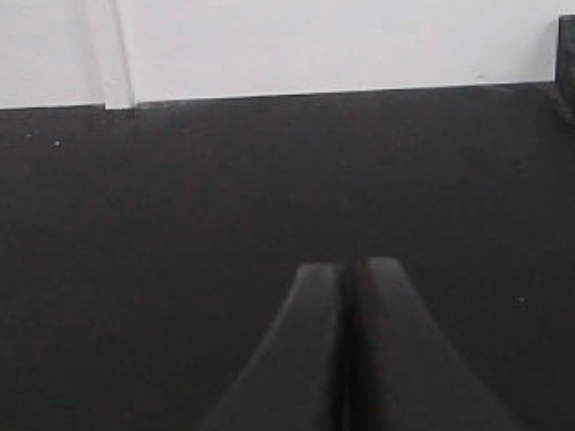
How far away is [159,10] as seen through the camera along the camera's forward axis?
847mm

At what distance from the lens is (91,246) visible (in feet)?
2.214

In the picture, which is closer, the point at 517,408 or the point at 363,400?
the point at 363,400

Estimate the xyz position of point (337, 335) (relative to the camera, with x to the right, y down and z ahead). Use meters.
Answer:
(0.005, 0.013, 0.098)

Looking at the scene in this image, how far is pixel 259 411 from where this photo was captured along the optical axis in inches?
3.28

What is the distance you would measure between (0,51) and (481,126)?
1.538ft

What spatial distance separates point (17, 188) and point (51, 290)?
6.43 inches

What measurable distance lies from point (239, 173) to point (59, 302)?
0.194m

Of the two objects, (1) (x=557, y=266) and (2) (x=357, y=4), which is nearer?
(1) (x=557, y=266)

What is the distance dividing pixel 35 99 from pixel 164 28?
15.5cm

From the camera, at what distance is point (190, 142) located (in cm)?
80.5

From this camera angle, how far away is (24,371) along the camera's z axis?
56.1cm

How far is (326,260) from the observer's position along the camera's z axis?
2.064ft

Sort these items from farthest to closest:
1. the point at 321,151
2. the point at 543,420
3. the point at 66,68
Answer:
the point at 66,68 > the point at 321,151 > the point at 543,420

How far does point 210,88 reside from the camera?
0.886 metres

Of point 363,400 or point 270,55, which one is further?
point 270,55

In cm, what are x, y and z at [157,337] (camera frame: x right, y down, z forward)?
(-8.0, 7.4, 57.6)

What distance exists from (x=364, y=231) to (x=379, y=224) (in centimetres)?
1.5

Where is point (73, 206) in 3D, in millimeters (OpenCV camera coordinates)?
(-168, -8, 726)

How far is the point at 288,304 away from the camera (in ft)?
0.359

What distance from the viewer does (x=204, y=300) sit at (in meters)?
0.604

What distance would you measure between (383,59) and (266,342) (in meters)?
0.784

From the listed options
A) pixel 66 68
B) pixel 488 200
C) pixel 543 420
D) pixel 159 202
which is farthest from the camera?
pixel 66 68
